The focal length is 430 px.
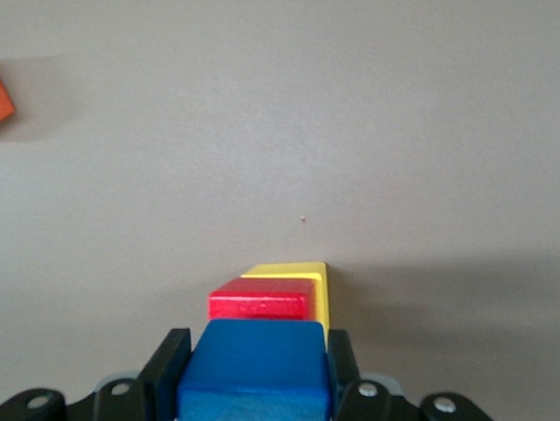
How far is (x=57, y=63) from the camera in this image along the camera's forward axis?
1.082 feet

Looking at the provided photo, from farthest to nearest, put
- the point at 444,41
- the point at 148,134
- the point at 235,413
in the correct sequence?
the point at 148,134 → the point at 444,41 → the point at 235,413

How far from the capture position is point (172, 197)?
31.8 centimetres

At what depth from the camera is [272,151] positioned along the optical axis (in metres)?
0.305

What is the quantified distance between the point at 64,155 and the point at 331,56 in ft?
0.715

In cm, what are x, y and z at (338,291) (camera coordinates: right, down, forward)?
(4.1, 5.7, 30.1)

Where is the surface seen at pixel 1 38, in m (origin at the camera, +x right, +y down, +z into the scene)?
(-0.223, -0.137, 0.337)

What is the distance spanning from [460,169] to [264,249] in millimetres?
147

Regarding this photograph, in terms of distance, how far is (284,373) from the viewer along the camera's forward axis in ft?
0.483

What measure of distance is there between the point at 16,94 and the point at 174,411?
0.308 metres

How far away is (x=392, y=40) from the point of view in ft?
0.949

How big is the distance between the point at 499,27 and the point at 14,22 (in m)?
0.365

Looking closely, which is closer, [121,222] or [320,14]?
[320,14]

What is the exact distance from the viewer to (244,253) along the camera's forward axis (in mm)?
310

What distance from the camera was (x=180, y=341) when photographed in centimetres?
14.8

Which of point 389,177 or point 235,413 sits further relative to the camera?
point 389,177

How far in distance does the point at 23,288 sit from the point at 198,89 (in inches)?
8.31

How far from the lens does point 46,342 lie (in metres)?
0.339

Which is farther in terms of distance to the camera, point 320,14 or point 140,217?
point 140,217

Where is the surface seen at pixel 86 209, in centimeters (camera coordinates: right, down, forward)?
(-15.0, -0.1, 33.0)

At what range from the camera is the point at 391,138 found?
0.957 ft

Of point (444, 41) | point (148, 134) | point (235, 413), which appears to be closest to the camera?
point (235, 413)

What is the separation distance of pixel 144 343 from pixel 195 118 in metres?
0.174
